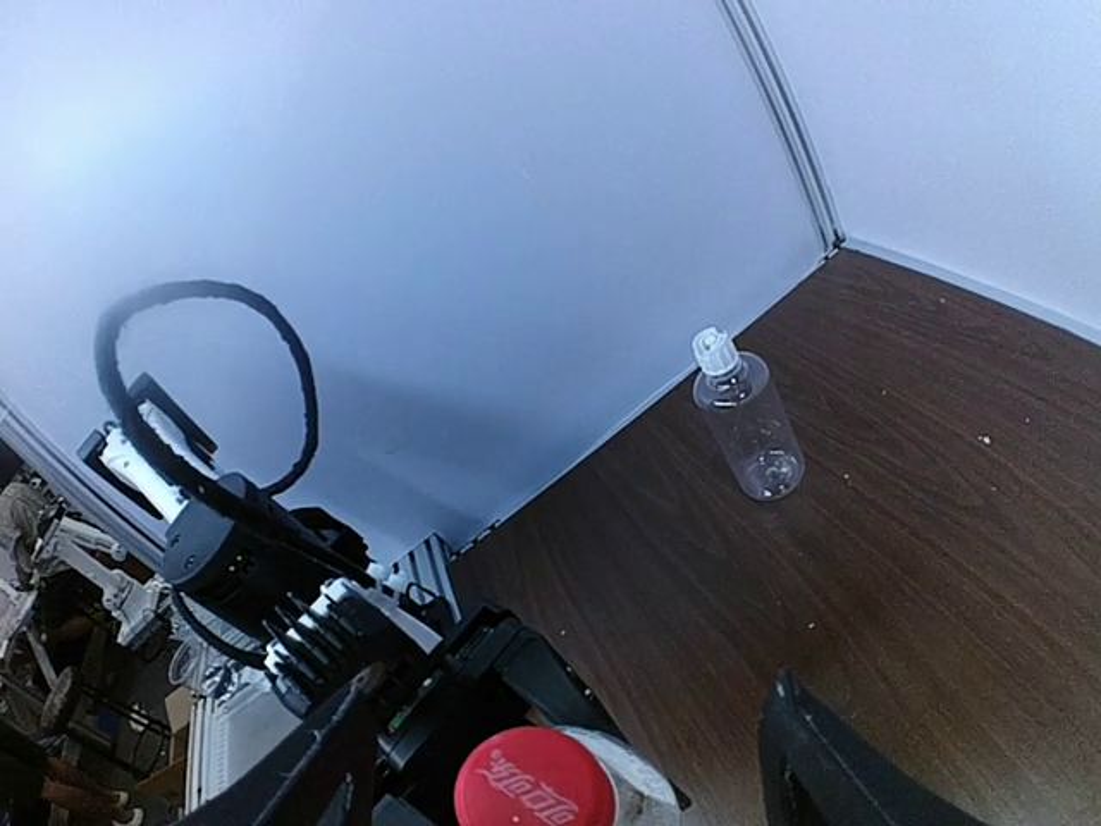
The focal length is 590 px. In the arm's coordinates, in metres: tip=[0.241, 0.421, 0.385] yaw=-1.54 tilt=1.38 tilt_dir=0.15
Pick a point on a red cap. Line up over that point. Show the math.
Red cap: pixel (528, 775)
Going straight down, the gripper lands at: (597, 740)
Error right in the picture ≈ -0.012 m
Error up in the picture ≈ -0.007 m
Picture right, in the arm's axes = (cos(yaw), sin(yaw)) = (cos(-1.54), sin(-1.54)) = (0.031, -1.000)
Picture up, in the arm's axes = (-sin(yaw), cos(yaw)) = (1.000, 0.031)
Move = error right * picture right + error up * picture up = -0.012 * (0.031, -1.000) + (-0.007) * (1.000, 0.031) = (-0.007, 0.012) m
New position = tip + move = (0.241, 0.421) + (-0.007, 0.012) = (0.234, 0.433) m
Length of the move = sqrt((-0.007)^2 + 0.012^2) = 0.014 m
Lined up before moving (within 0.02 m)? 0.014 < 0.02, so yes
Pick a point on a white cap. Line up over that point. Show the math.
White cap: pixel (713, 345)
Going straight down, the gripper lands at: (597, 740)
Error right in the picture ≈ 0.037 m
Error up in the picture ≈ 0.347 m
Picture right, in the arm's axes = (cos(yaw), sin(yaw)) = (cos(-1.54), sin(-1.54)) = (0.031, -1.000)
Picture up, in the arm's axes = (-sin(yaw), cos(yaw)) = (1.000, 0.031)
Move = error right * picture right + error up * picture up = 0.037 * (0.031, -1.000) + 0.347 * (1.000, 0.031) = (0.348, -0.026) m
New position = tip + move = (0.241, 0.421) + (0.348, -0.026) = (0.589, 0.395) m
Length of the move = sqrt(0.348^2 + (-0.026)^2) = 0.349 m
Lined up before moving (within 0.02 m)? 0.349 >= 0.02, so no
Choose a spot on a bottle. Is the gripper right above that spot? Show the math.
Bottle: pixel (735, 394)
Going straight down, the gripper lands at: (597, 740)
Error right in the picture ≈ 0.035 m
Error up in the picture ≈ 0.335 m
Picture right, in the arm's axes = (cos(yaw), sin(yaw)) = (cos(-1.54), sin(-1.54)) = (0.031, -1.000)
Picture up, in the arm's axes = (-sin(yaw), cos(yaw)) = (1.000, 0.031)
Move = error right * picture right + error up * picture up = 0.035 * (0.031, -1.000) + 0.335 * (1.000, 0.031) = (0.336, -0.025) m
New position = tip + move = (0.241, 0.421) + (0.336, -0.025) = (0.577, 0.396) m
Length of the move = sqrt(0.336^2 + (-0.025)^2) = 0.337 m
Lined up (within 0.02 m)? 0.337 >= 0.02, so no
